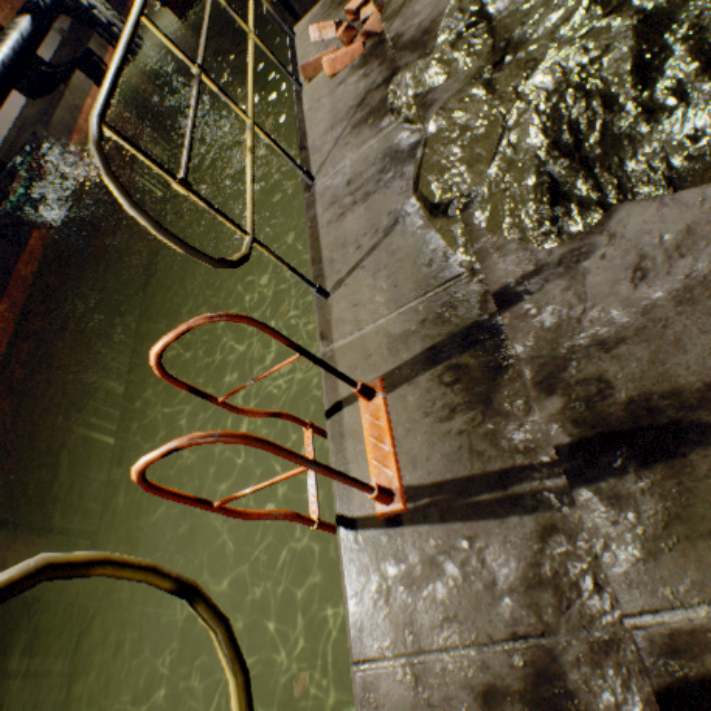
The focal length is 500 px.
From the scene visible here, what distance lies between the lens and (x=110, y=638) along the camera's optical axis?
9596 mm

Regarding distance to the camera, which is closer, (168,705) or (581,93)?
(581,93)

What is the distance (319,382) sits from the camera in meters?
9.92

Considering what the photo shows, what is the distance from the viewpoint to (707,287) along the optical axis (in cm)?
138

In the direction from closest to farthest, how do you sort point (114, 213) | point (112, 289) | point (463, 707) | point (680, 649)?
point (680, 649)
point (463, 707)
point (112, 289)
point (114, 213)

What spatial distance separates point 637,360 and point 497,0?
73.9 inches

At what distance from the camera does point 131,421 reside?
12409 mm

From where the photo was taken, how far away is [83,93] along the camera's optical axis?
16396mm

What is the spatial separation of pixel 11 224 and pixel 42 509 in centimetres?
735

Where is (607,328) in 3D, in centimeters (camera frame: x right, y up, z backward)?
(71, 8, -152)

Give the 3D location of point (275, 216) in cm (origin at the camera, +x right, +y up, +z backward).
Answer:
(-239, 408, -1413)

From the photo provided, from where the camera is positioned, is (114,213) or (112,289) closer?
(112,289)

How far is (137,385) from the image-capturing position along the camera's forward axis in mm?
13031

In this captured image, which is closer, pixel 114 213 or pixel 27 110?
pixel 114 213

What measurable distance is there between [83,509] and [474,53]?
11.7 metres

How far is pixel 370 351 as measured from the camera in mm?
2199

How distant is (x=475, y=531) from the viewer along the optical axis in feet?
5.32

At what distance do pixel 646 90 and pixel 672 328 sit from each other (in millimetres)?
701

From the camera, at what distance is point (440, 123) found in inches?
83.8

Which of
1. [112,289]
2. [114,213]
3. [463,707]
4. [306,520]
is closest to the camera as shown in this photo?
[463,707]

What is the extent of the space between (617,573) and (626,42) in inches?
58.8

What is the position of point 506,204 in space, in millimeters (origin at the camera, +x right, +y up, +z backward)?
(526, 543, -1814)

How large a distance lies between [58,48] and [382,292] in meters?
25.4
